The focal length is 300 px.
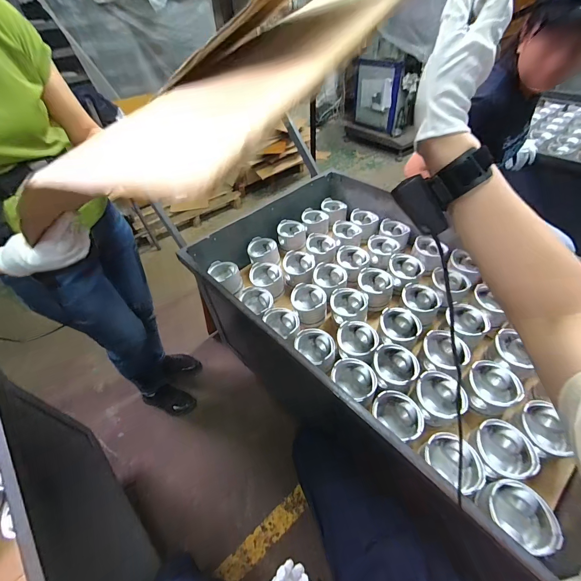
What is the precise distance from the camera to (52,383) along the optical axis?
144.4 centimetres

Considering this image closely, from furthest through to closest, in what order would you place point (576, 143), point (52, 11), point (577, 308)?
point (52, 11) > point (576, 143) > point (577, 308)

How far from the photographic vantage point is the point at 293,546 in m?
0.95

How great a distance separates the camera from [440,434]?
59.5cm

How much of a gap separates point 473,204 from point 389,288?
2.042ft

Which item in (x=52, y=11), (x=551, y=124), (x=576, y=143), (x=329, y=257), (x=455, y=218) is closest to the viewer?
(x=455, y=218)

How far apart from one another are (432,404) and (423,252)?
519 mm

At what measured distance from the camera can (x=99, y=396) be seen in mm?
1322

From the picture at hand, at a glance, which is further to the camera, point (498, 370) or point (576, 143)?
point (576, 143)

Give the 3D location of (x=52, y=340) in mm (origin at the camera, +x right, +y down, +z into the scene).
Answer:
(-1180, 249, 1461)

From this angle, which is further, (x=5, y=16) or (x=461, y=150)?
(x=5, y=16)

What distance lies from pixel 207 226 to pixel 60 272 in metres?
1.58

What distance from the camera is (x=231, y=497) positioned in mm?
1066

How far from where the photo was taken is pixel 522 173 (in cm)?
124.9

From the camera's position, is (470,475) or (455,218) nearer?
(455,218)

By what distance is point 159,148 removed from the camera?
293mm

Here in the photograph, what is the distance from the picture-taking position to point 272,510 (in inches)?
39.58

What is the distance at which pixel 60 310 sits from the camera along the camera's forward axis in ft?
2.55

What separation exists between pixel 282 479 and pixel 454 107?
1209 millimetres

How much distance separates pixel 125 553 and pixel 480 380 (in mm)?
937

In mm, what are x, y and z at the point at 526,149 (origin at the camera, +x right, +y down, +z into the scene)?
(982, -589, 1228)

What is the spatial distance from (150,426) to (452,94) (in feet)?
4.61

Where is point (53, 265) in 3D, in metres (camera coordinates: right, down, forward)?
(-0.426, -0.044, 0.531)
